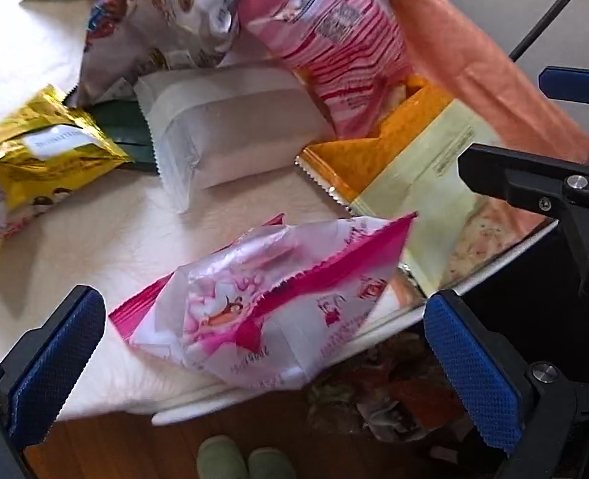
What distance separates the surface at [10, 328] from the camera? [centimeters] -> 15.0 cm.
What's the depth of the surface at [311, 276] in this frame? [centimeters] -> Roughly 12.6 cm from the viewpoint.
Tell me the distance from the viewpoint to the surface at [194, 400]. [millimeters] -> It's 162 mm away.
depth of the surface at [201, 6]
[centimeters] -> I'd estimate 14.5 cm.
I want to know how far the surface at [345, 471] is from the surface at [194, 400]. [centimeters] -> Straight line: 84.9 cm.
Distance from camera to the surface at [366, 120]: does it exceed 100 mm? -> yes
